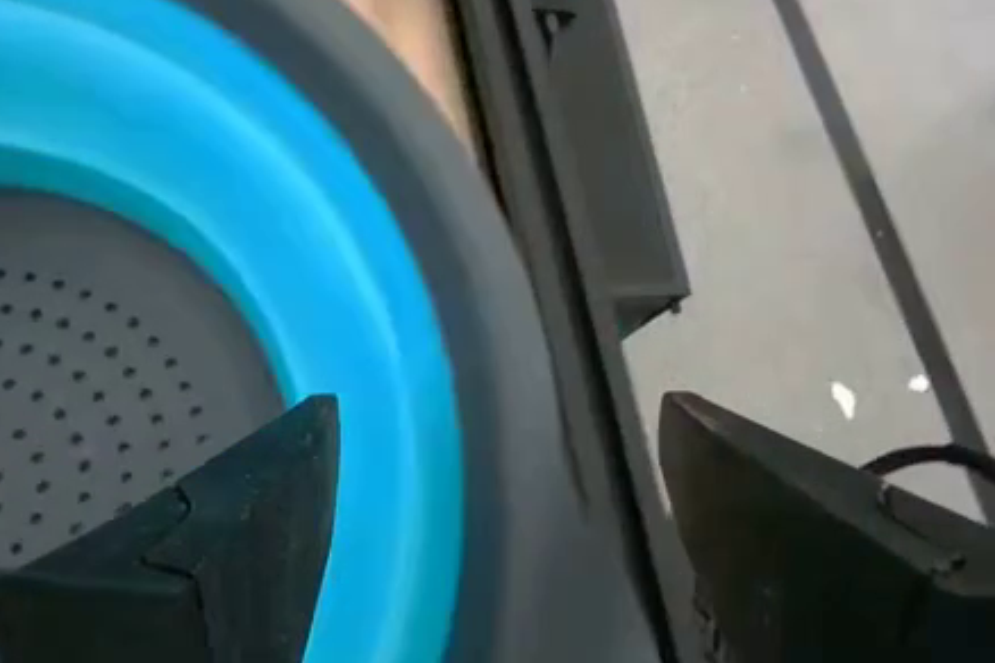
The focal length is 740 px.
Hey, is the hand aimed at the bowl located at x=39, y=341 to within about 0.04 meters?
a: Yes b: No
b: No
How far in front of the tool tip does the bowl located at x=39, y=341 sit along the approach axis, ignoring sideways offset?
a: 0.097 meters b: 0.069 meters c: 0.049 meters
b: 0.069 meters
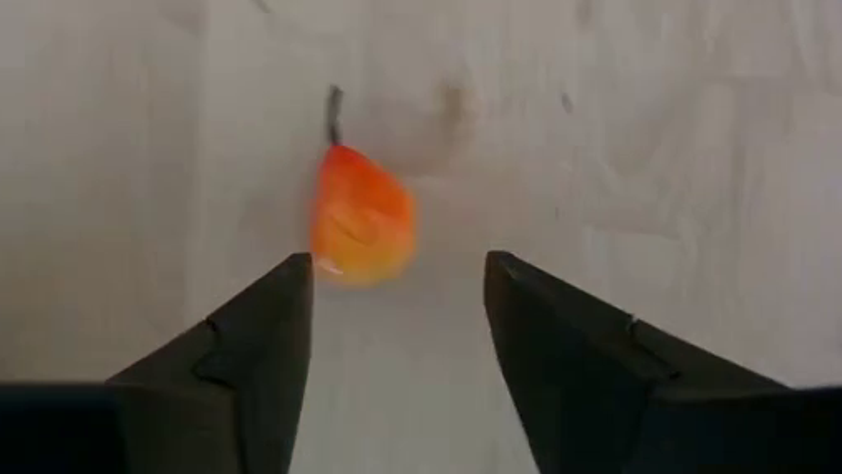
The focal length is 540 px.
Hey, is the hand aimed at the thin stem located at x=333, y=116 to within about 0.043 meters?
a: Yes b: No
a: Yes
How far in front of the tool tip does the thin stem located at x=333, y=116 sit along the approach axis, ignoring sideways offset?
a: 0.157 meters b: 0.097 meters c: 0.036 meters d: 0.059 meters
d: 0.059 meters
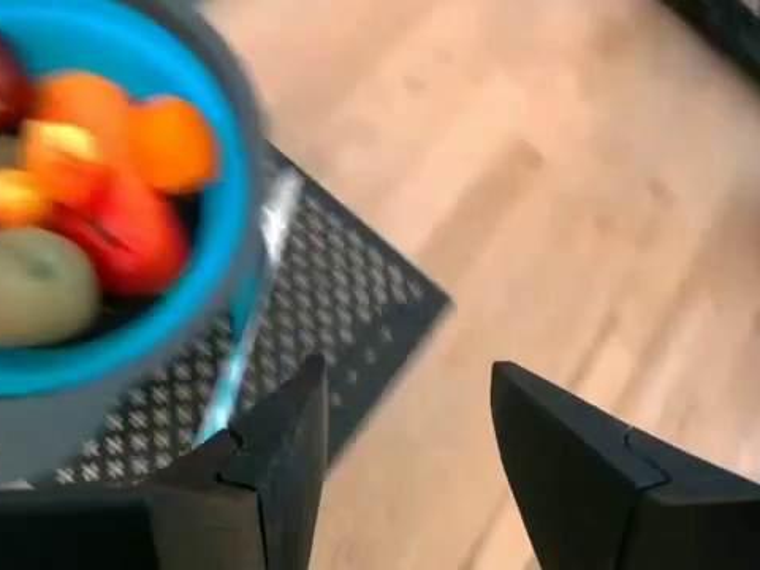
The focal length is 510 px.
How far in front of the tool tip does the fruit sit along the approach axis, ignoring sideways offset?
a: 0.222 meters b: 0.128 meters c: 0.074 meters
c: 0.074 meters
